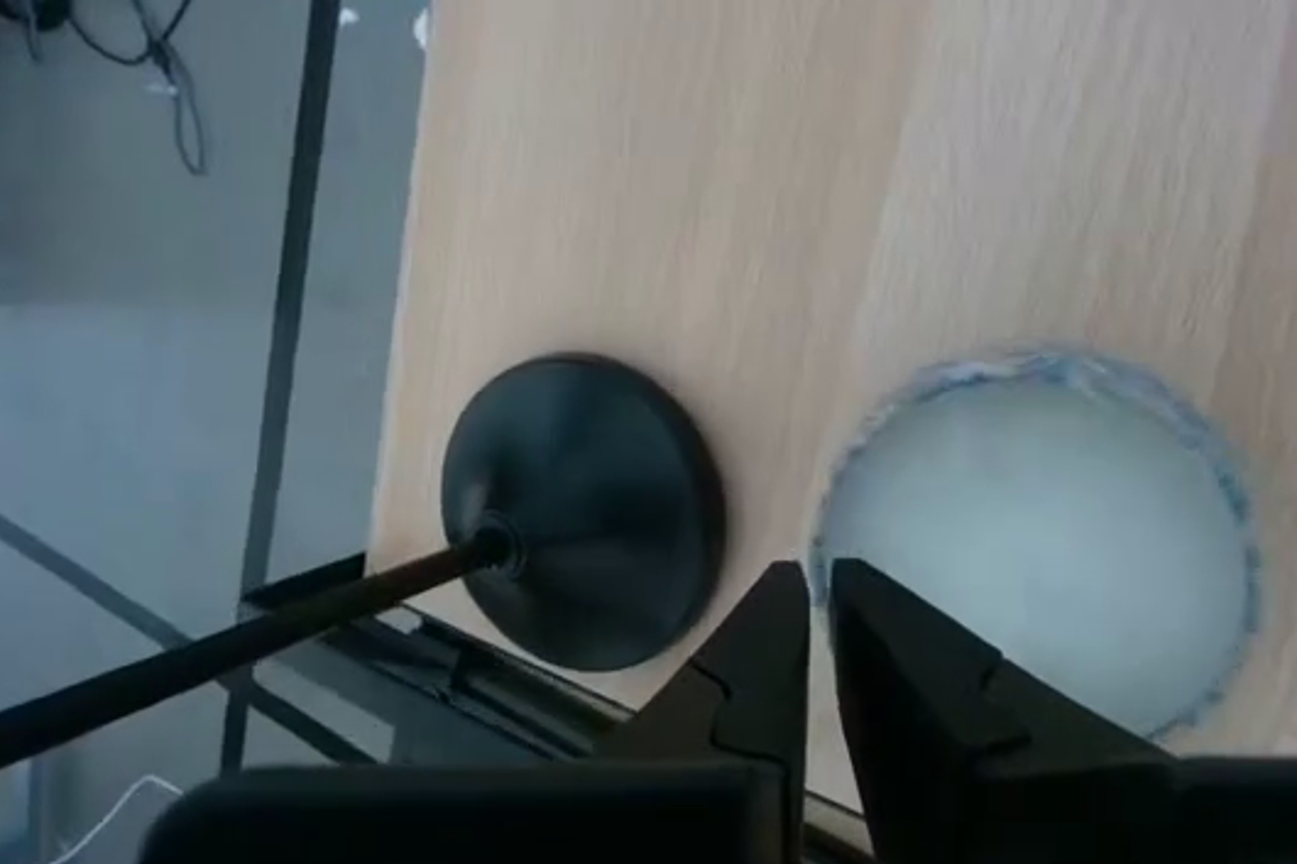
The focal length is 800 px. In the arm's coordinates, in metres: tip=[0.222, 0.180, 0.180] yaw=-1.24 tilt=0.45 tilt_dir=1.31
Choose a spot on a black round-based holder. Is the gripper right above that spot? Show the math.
Black round-based holder: at (586, 512)
Spot straight below the gripper: (877, 526)
Gap right in the picture ~ -0.054 m
Gap up in the picture ~ 0.002 m
Picture right, in the arm's axes = (cos(yaw), sin(yaw)) = (cos(-1.24), sin(-1.24)) = (0.325, -0.946)
Picture up, in the arm's axes = (-sin(yaw), cos(yaw)) = (0.946, 0.325)
Move = gap right * picture right + gap up * picture up = -0.054 * (0.325, -0.946) + 0.002 * (0.946, 0.325) = (-0.016, 0.052) m
Goal = tip + move = (0.222, 0.180) + (-0.016, 0.052) = (0.206, 0.232) m
Distance to move = sqrt((-0.016)**2 + 0.052**2) = 0.054 m
Lined up (within 0.02 m)? 0.054 >= 0.02, so no
